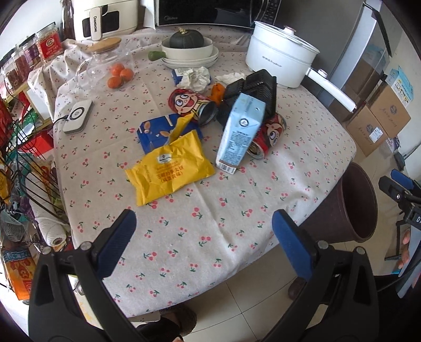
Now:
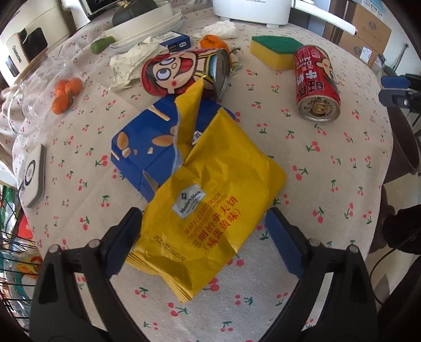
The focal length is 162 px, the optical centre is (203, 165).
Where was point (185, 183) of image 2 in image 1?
[165, 151]
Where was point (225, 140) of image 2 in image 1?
[187, 143]
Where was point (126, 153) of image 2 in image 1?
[146, 131]
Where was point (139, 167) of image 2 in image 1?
[149, 139]
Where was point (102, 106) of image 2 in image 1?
[141, 100]
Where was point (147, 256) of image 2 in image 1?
[137, 172]
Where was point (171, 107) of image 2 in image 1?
[175, 120]
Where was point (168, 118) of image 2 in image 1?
[172, 125]
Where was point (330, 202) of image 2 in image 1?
[234, 199]
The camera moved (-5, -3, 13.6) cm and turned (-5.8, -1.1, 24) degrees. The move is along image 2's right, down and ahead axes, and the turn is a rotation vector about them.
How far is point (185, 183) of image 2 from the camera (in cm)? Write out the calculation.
Same point in image 1: (165, 151)
Lens distortion: small
Corrected for the turn = (165, 151) rotated by (5.8, 1.1, -24) degrees = (162, 151)
Disparity in y = 151 - 183 = -32 px
Pixels from centre = 151 - 165 = -14 px
Depth = (focal length × move down - pixels from centre × move ahead) / disparity = (162 × (-3) - (-14) × 13.6) / (-32) = (-486 - (-190.4)) / (-32) = -295.6 / (-32) = 9.2 cm
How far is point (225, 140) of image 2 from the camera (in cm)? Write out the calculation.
Same point in image 1: (187, 143)
Lens distortion: small
Corrected for the turn = (187, 143) rotated by (5.8, 1.1, -24) degrees = (179, 135)
Disparity in x = 179 - 225 = -46 px
Pixels from centre = 179 - 203 = -24 px
Depth = (focal length × move right - pixels from centre × move ahead) / disparity = (162 × (-5) - (-24) × 13.6) / (-46) = (-810 - (-326.4)) / (-46) = -483.6 / (-46) = 10.5 cm
